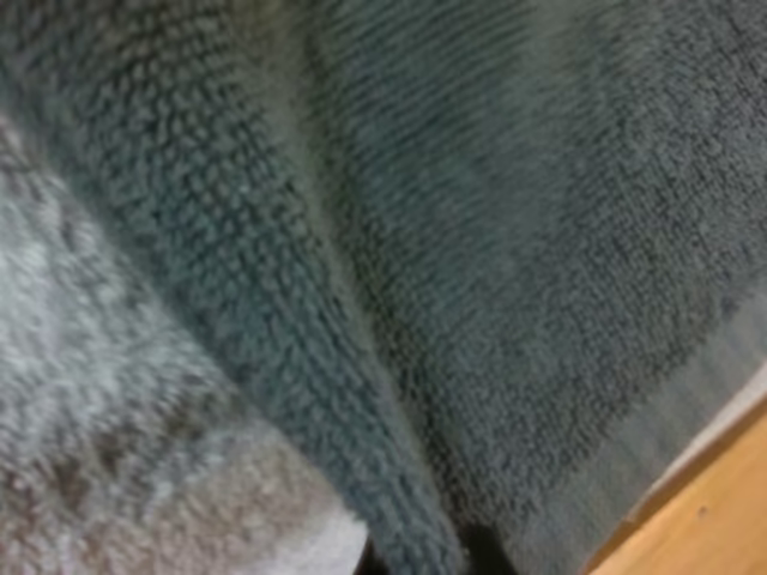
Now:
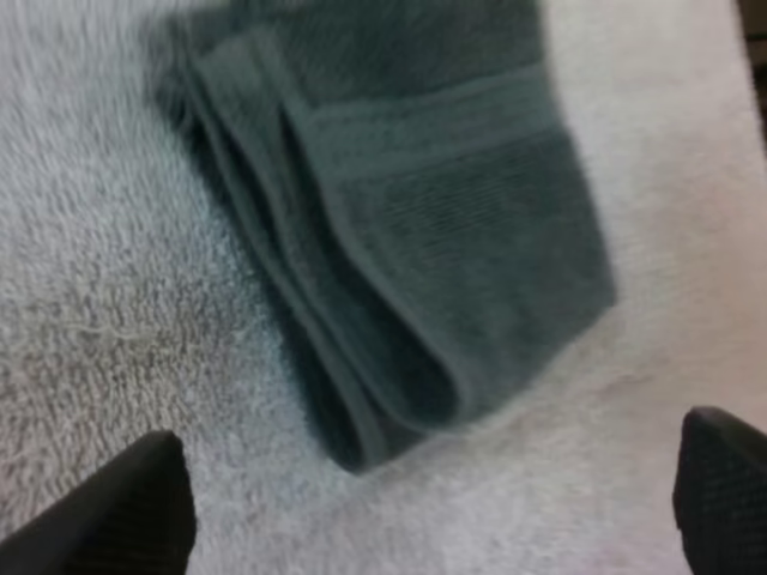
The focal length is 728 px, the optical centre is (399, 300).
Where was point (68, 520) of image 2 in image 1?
on the gripper
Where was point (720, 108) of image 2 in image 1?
out of view
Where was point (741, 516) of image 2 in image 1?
on the gripper
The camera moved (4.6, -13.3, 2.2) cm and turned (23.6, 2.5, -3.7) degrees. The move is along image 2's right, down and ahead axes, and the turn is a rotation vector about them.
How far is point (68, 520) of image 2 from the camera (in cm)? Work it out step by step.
Match in image 1: it moves with the camera, so can't triangulate
Depth by eye ~ 7.1 cm
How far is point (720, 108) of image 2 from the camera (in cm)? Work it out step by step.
Match in image 1: out of view, so can't triangulate
Depth by eye ~ 32.0 cm
